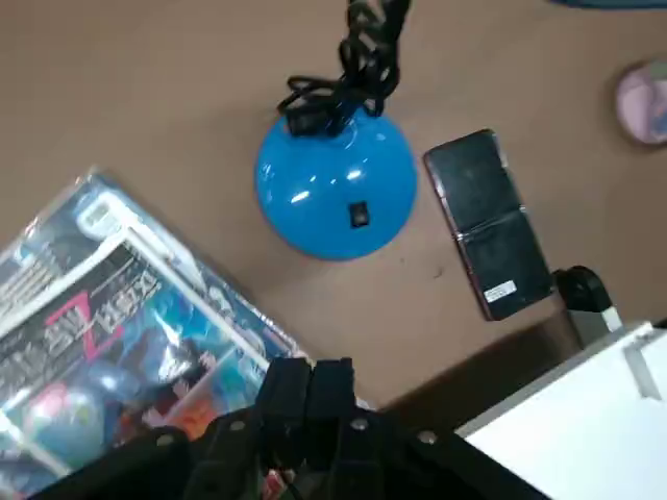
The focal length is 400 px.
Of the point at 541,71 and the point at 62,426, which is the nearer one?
the point at 62,426

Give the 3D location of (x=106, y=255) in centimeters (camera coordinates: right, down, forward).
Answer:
(-17.3, 0.1, 30.1)

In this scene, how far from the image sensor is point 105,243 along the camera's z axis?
0.995 ft

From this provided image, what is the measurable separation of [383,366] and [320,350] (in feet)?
0.189

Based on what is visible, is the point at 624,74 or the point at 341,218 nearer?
the point at 341,218

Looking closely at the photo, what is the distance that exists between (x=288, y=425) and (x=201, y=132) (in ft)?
0.937

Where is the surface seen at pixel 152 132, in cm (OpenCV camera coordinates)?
(-14.8, -9.8, 32.3)

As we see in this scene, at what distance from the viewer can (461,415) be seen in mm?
365

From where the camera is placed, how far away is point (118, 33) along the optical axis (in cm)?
32.1

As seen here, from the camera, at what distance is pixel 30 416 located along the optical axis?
10.17 inches

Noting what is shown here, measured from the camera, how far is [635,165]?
0.412 metres

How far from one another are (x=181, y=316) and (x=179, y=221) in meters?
0.076

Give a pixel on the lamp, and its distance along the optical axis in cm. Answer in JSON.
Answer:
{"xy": [336, 194], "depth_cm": 34.5}

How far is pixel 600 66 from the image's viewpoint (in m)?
0.409

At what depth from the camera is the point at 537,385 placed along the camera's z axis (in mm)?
260

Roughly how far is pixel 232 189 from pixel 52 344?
0.170m

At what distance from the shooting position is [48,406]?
10.38 inches

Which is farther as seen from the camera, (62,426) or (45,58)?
(45,58)
